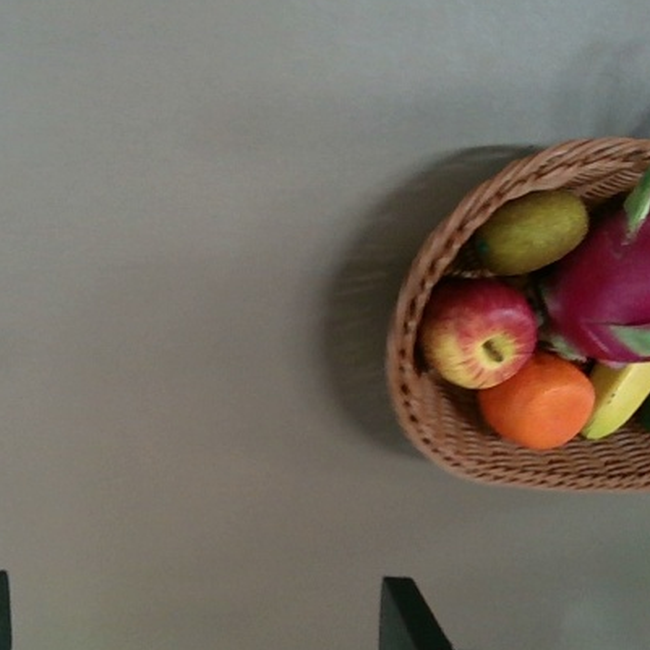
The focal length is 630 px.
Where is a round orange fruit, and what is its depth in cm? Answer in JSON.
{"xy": [538, 409], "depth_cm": 42.2}
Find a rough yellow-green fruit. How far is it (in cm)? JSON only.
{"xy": [538, 226], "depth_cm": 37.7}
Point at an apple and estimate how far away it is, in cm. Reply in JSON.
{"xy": [477, 334], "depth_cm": 39.3}
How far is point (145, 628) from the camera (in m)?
0.55
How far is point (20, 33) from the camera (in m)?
0.35
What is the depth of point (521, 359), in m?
0.41
